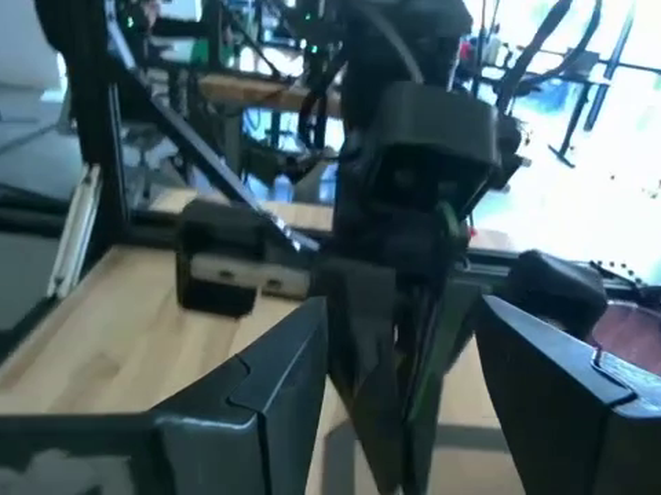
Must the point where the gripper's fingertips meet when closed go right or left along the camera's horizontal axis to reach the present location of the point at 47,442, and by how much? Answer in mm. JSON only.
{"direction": "left", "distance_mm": 42}

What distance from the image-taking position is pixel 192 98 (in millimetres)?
1559

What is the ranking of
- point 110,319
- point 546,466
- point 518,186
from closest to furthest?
point 546,466, point 110,319, point 518,186

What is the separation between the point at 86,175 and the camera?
52.7cm

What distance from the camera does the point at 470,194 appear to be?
0.587 feet

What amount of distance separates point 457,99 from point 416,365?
101mm

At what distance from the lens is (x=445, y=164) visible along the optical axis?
0.17 metres

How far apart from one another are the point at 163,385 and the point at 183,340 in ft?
0.20

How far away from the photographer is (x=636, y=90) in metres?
3.80

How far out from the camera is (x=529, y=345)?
2.97 inches

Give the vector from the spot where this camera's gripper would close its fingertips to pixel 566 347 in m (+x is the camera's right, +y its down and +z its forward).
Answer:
(0.021, 0.000, -0.034)

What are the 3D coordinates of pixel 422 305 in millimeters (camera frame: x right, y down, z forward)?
(36, 23, 174)

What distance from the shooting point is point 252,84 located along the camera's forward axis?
5.047 ft

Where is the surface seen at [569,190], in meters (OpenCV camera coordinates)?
(1.892, -0.453, 3.361)

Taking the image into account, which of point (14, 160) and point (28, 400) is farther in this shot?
point (14, 160)

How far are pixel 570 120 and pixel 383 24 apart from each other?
4585 millimetres

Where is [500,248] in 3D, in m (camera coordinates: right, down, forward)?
(0.260, 0.001, 0.660)

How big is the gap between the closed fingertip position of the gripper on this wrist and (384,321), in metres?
0.06

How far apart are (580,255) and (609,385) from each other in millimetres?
2781

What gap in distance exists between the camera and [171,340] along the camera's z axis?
460mm

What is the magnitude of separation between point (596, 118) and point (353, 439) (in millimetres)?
4694

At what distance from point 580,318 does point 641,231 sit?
3313 millimetres

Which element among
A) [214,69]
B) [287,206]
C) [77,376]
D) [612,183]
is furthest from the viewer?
[612,183]

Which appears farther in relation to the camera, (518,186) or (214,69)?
(518,186)

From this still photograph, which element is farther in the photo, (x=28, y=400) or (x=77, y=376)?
(x=77, y=376)

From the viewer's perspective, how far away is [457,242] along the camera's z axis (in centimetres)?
18.4

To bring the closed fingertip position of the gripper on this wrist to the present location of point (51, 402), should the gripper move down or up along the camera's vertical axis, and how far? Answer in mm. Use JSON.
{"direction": "down", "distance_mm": 110}
